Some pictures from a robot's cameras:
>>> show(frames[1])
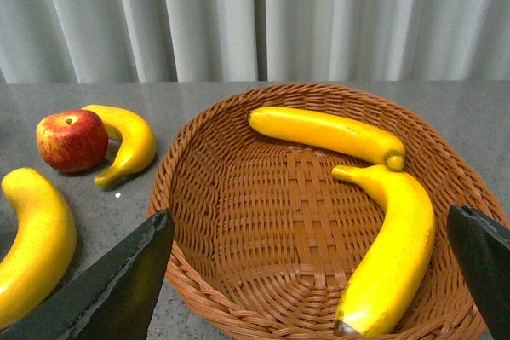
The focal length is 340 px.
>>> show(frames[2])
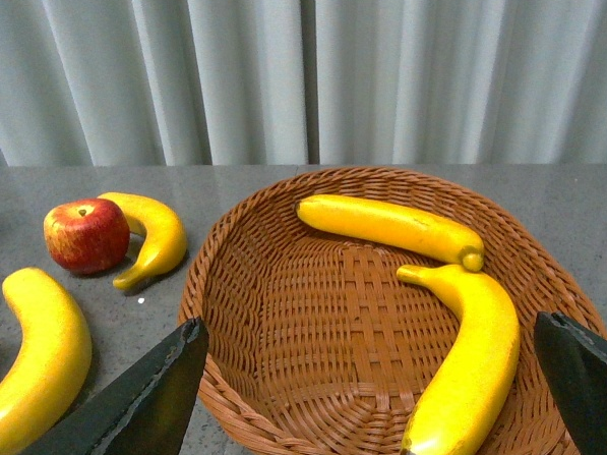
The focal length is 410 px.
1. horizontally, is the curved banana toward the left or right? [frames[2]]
left
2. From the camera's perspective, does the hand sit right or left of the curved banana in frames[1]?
right
